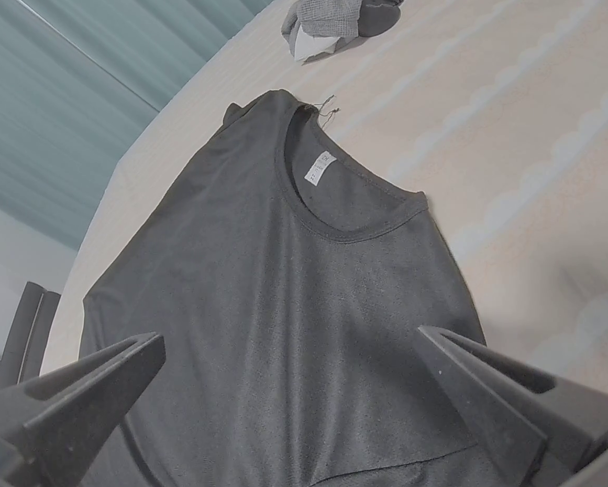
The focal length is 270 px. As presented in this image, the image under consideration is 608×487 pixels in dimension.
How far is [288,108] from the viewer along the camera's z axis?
0.29 m

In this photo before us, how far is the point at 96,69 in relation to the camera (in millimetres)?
1058

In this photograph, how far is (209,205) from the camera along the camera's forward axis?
0.32 m

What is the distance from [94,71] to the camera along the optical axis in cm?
105.9

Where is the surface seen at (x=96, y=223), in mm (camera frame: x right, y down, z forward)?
(-791, -52, 869)

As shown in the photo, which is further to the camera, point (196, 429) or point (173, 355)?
point (173, 355)

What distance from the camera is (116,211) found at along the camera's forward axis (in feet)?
2.30

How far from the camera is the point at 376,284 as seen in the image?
16.6cm

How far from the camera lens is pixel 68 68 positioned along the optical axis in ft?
3.23

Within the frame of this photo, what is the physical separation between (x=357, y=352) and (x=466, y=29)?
30.4 centimetres

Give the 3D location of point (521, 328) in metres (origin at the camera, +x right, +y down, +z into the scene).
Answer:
(0.106, 0.045, 0.112)

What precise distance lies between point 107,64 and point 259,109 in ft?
4.84

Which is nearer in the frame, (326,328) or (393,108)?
(326,328)

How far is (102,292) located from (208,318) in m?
0.36

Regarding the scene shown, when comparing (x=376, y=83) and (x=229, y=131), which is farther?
(x=229, y=131)

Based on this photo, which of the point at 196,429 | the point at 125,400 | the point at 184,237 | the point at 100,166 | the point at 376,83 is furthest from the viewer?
the point at 100,166

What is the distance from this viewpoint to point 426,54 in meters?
0.22

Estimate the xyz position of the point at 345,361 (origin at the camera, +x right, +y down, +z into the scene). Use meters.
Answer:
(0.025, 0.069, 0.156)

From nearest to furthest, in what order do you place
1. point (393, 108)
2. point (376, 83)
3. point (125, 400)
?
1. point (125, 400)
2. point (393, 108)
3. point (376, 83)

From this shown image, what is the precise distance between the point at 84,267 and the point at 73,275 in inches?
6.03

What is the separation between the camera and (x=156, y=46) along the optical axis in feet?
3.59

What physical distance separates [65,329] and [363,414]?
0.82m

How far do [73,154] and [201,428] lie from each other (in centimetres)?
200.5
